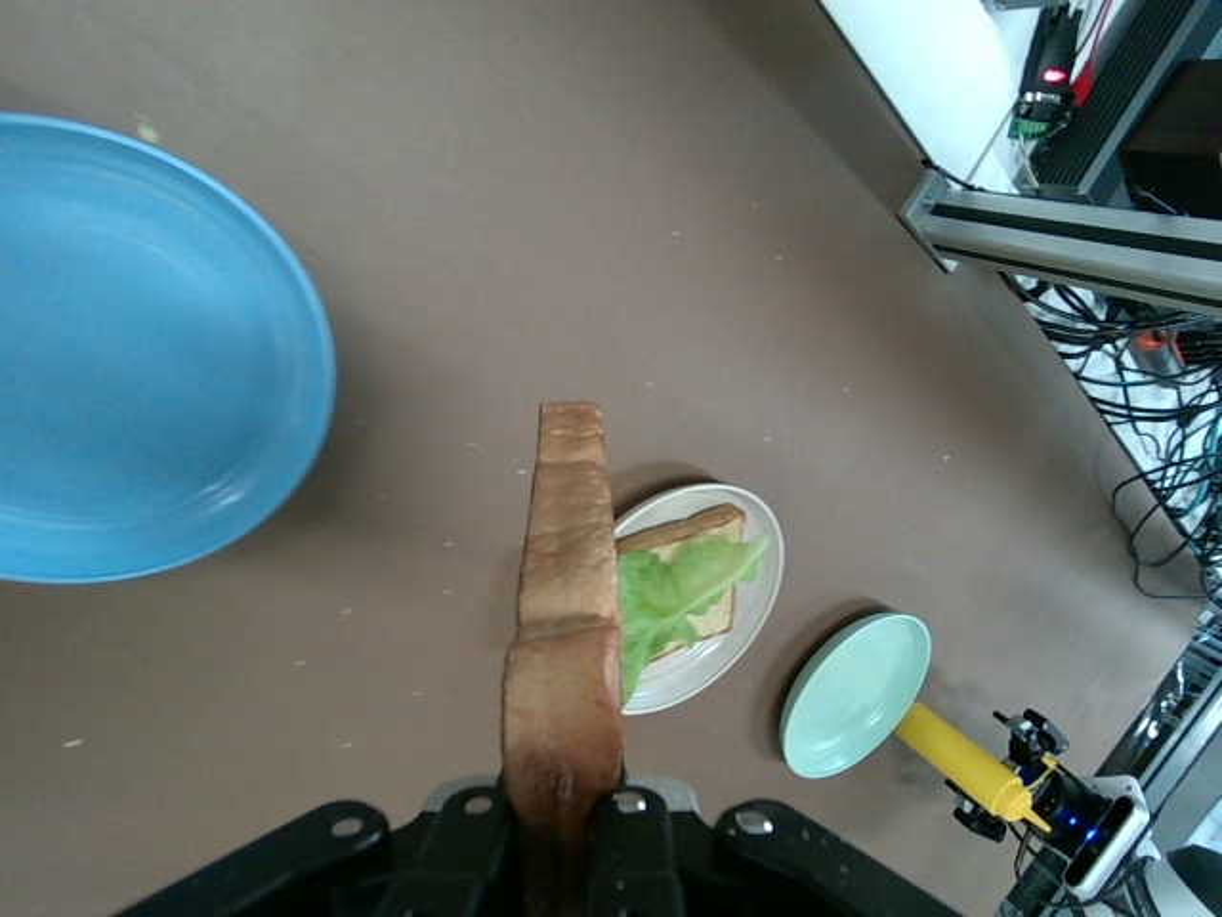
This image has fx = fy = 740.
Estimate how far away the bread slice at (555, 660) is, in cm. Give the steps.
True size ~ 1.8 cm
Opposite edges: (506, 660), (617, 660)
Size in pixels = 617 - 506 = 111 px
Distance = focal length * true size / size in pixels = 740 * 1.8 / 111 = 12.0 cm
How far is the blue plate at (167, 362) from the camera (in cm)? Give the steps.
True size ~ 18.6 cm
Opposite edges: (168, 155), (168, 566)
Size in pixels = 566 - 155 = 411 px
Distance = focal length * true size / size in pixels = 740 * 18.6 / 411 = 33.5 cm
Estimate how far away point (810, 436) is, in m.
0.589
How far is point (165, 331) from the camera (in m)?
0.331
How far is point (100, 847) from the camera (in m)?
0.422
